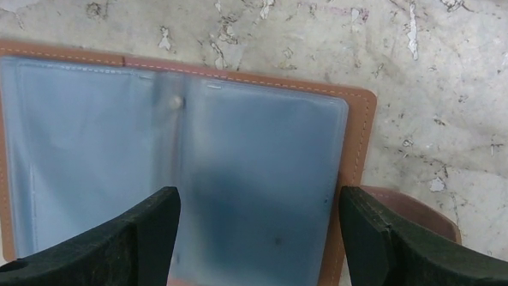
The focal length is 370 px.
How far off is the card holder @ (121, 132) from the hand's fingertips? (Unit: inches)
That's about 2.6in.

